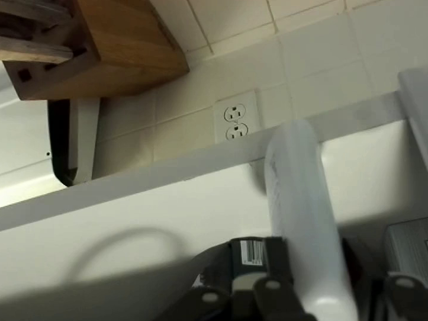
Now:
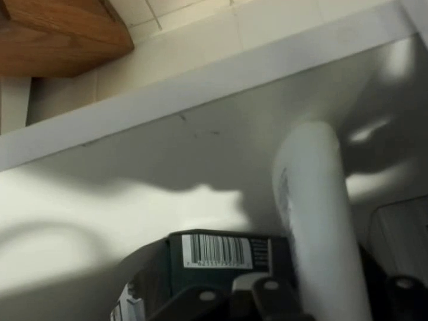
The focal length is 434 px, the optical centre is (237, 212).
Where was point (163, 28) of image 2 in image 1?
[214, 53]
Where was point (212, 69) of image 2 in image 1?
[271, 132]
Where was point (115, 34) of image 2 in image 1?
[174, 61]
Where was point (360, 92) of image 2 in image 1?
[370, 150]
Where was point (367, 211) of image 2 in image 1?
[380, 228]
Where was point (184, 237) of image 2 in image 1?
[242, 242]
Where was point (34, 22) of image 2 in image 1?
[116, 60]
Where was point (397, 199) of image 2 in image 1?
[403, 220]
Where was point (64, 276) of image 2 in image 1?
[150, 267]
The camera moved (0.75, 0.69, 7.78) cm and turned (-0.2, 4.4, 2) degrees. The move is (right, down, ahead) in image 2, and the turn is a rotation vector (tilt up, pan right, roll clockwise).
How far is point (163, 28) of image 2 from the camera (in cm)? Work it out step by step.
Same point in image 1: (214, 53)
Lens distortion: small
With the camera's turn undone = (214, 53) rotated by (0.2, -4.4, -2) degrees = (175, 52)
Parallax in y = 52 - 28 = 24 px
Pixels from centre = 52 - 212 = -160 px
Depth = (focal length × move down - pixels from centre × move ahead) / parallax = (434 × 0.69 - (-160) × 7.78) / 24 = (299.46 - (-1244.8)) / 24 = 1544.26 / 24 = 64.3 cm
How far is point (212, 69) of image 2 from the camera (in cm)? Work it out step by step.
Same point in image 1: (271, 132)
Lens distortion: small
With the camera's turn undone = (271, 132) rotated by (0.2, -4.4, -2) degrees = (235, 130)
Parallax in y = 130 - 69 = 61 px
Pixels from centre = 130 - 212 = -82 px
Depth = (focal length × move down - pixels from centre × move ahead) / parallax = (434 × 0.69 - (-82) × 7.78) / 61 = (299.46 - (-637.96)) / 61 = 937.42 / 61 = 15.4 cm
